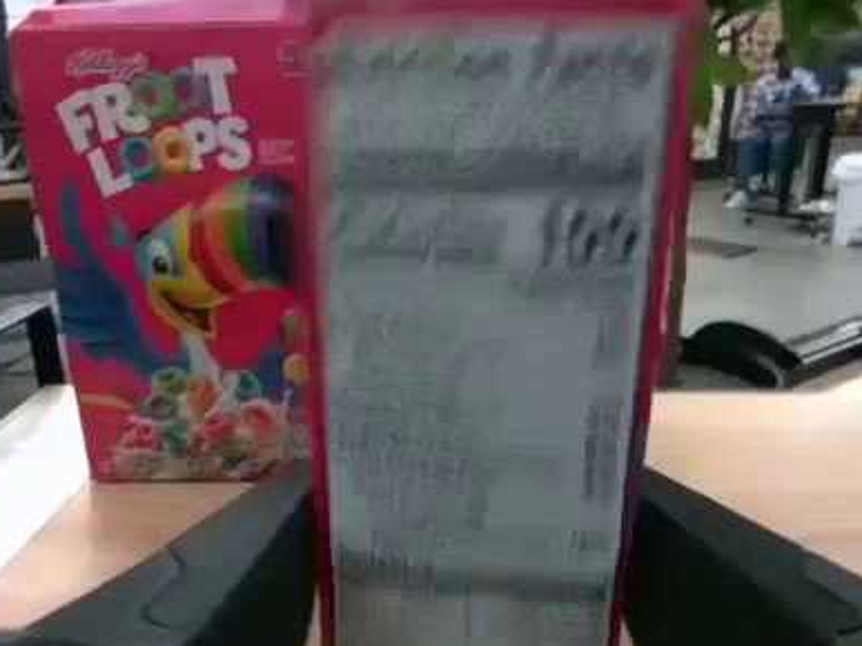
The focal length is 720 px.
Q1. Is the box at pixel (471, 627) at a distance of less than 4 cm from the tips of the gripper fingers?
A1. yes

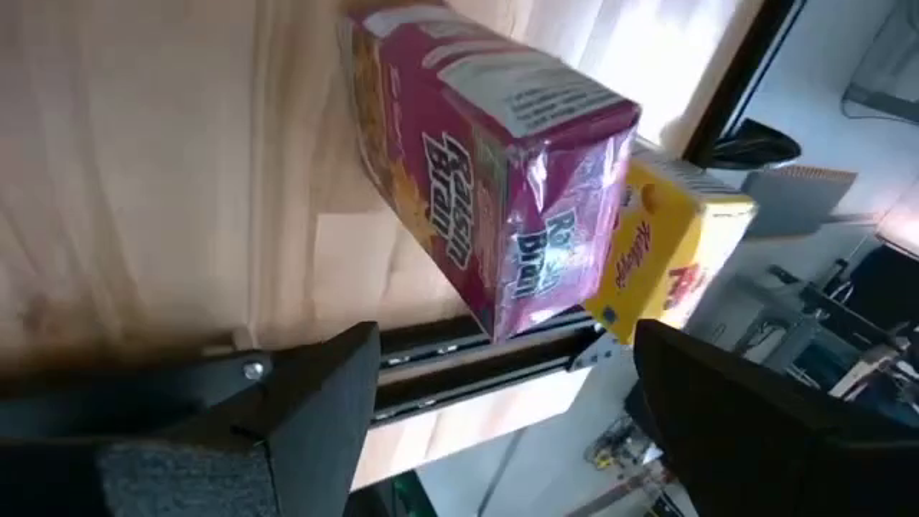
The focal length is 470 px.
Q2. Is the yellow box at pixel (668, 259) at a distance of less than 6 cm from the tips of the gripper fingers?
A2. no

